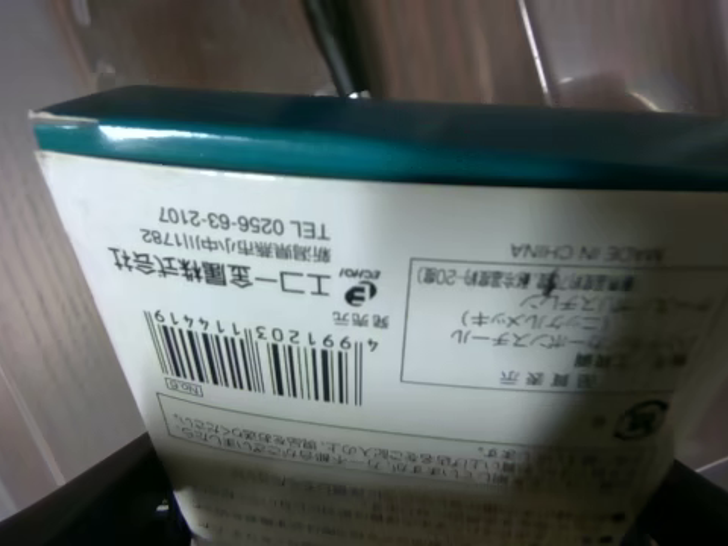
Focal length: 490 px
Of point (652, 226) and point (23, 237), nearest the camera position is point (652, 226).
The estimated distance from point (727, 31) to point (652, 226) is 20 centimetres.
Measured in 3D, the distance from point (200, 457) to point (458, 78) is 17 centimetres.
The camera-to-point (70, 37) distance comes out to 18 centimetres.
